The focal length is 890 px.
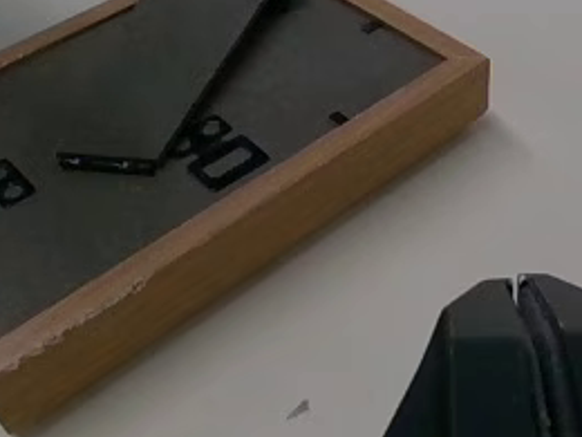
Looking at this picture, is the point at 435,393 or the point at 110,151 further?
the point at 110,151

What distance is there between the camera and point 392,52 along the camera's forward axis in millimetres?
263

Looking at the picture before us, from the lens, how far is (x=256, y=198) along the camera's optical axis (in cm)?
22.5

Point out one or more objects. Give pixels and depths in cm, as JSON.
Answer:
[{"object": "little", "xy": [207, 3], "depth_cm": 29.0}]

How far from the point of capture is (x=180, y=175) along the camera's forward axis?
0.237 metres

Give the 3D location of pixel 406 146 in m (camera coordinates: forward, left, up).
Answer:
(0.248, -0.033, 0.020)

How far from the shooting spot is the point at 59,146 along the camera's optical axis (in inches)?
9.90

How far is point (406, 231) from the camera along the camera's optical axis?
25.2cm

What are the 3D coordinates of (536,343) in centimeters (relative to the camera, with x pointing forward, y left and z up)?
(7.4, -2.1, -1.1)

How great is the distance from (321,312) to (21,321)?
0.073 metres

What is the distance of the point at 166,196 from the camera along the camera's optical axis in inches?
9.12

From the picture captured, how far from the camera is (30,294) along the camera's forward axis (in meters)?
0.214

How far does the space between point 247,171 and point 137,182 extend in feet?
0.094

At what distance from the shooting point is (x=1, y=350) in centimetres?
20.3

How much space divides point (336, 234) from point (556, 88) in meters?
0.095

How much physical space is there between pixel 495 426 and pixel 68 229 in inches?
6.99
